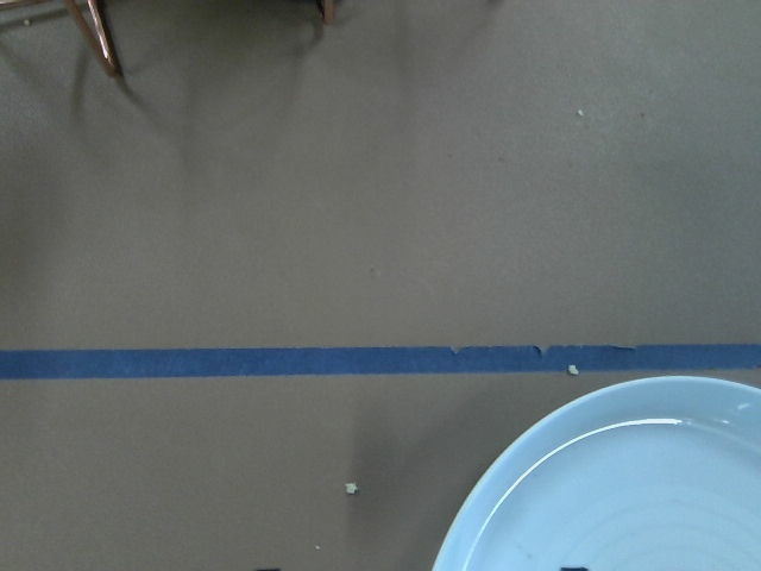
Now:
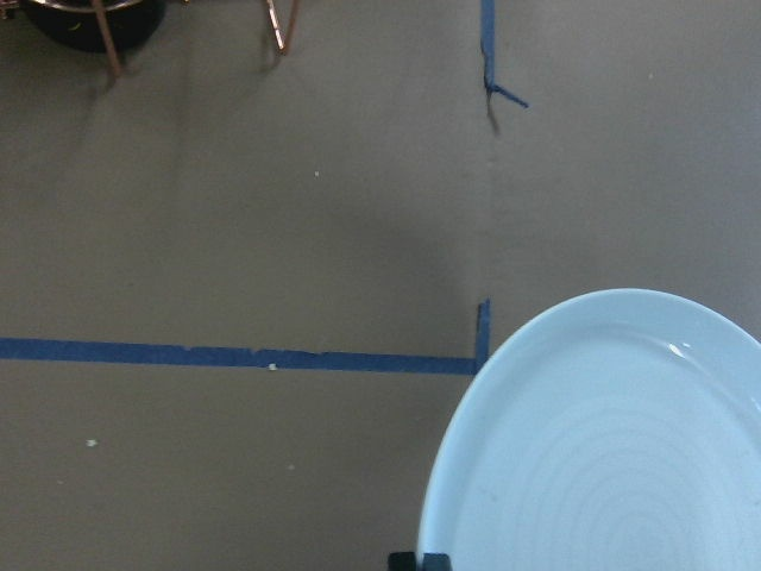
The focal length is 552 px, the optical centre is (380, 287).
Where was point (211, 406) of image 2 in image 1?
[499, 429]
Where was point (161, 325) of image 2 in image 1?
[417, 320]
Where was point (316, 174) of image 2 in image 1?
[579, 111]
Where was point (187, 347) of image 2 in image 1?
[455, 349]
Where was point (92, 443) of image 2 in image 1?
[352, 488]
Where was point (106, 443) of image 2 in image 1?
[370, 488]
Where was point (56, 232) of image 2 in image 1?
[276, 211]
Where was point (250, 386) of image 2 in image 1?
[547, 397]
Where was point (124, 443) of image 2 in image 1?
[391, 489]
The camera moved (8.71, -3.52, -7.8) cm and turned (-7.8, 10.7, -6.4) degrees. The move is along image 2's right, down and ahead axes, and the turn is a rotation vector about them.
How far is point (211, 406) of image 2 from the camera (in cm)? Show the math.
Match in image 1: (499, 429)
Lens distortion: small
Without the rotation = (499, 429) rotated by (7.8, -10.7, 6.4) degrees = (381, 355)
Parallax in x = 381 - 211 = 170 px
Pixels from centre = 381 - 380 = 1 px
Depth = (focal length * move right - pixels from centre * move ahead) / parallax = (552 * 8.71 - 1 * (-7.8)) / 170 = (4807.92 - (-7.8)) / 170 = 4815.72 / 170 = 28.3 cm
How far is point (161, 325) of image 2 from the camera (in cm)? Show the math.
Match in image 1: (417, 320)
Lens distortion: small
Without the rotation = (417, 320) rotated by (7.8, -10.7, 6.4) degrees = (314, 243)
Parallax in x = 314 - 161 = 153 px
Pixels from centre = 314 - 380 = -66 px
Depth = (focal length * move right - pixels from centre * move ahead) / parallax = (552 * 8.71 - (-66) * (-7.8)) / 153 = (4807.92 - 514.8) / 153 = 4293.12 / 153 = 28.1 cm
